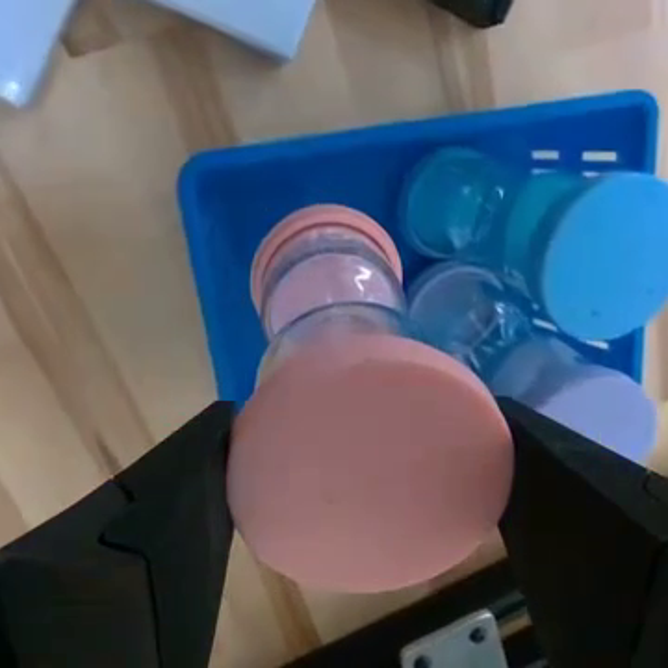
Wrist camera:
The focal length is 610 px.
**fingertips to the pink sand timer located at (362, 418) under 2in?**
yes

